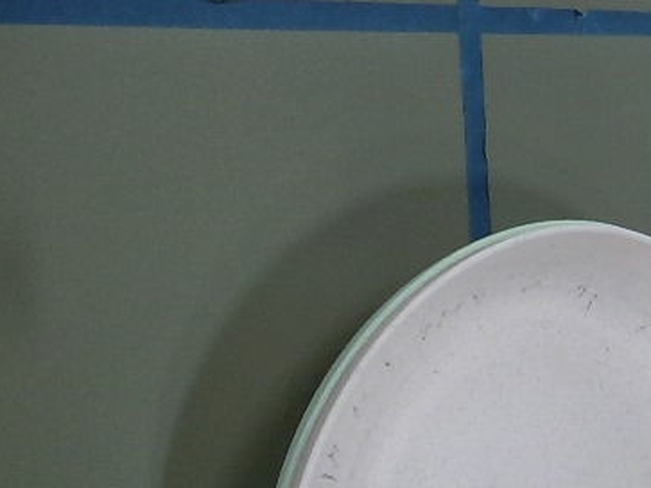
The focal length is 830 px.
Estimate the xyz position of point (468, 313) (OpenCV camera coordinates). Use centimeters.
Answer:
(4.8, 2.3, 28.0)

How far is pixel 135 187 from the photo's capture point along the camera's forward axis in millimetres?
249

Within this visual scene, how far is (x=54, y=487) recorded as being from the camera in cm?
24.3

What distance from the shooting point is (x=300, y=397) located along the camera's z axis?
0.275 m

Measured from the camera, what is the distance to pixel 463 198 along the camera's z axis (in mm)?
302

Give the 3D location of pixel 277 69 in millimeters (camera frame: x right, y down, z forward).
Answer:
(-16, -56, 267)

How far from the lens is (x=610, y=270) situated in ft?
0.977

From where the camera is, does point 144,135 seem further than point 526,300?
No

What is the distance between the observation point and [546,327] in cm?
30.0

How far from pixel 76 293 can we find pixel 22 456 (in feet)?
0.158

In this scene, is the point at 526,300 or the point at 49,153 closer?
the point at 49,153

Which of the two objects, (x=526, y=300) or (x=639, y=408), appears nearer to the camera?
(x=526, y=300)

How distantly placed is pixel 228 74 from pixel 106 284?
75 millimetres

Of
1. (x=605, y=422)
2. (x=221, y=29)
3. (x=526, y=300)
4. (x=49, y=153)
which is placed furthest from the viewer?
(x=605, y=422)

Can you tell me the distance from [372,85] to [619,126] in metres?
0.115

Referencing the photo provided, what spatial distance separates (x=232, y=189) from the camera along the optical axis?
26.2 centimetres

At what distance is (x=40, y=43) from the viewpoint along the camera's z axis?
0.235 m

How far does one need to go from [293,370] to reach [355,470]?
0.037 metres

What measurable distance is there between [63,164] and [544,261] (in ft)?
0.519

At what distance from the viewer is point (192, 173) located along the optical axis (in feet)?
0.841

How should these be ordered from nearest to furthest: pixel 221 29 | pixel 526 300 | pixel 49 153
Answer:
pixel 49 153 → pixel 221 29 → pixel 526 300

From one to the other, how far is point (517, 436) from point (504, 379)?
2.2cm

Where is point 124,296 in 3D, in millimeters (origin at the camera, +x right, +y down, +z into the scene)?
(-60, 16, 249)
